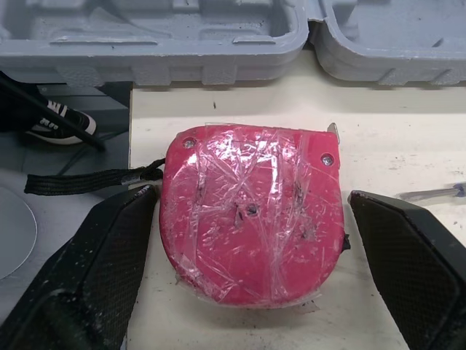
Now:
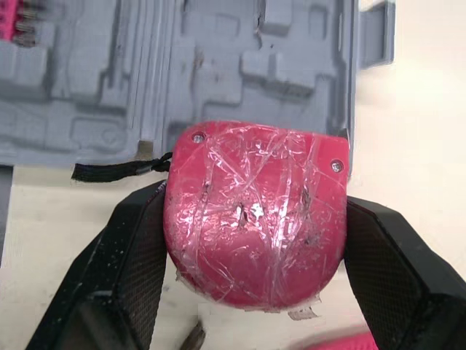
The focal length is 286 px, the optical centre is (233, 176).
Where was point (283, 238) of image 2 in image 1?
moved
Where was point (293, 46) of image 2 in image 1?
out of view
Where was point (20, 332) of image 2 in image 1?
[177, 340]
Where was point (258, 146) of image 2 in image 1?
moved
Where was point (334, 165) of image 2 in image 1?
moved
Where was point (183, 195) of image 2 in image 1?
moved
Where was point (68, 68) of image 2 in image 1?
out of view
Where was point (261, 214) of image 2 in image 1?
moved
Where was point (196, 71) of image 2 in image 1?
out of view
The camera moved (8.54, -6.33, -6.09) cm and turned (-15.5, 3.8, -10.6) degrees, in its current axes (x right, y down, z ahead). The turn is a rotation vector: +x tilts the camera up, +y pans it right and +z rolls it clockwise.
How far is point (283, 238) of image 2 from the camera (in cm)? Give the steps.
In image 1: it moved, so can't triangulate
Estimated depth ≈ 8.4 cm
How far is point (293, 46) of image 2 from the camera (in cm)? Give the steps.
In image 1: out of view, so can't triangulate
Estimated depth ≈ 18.4 cm
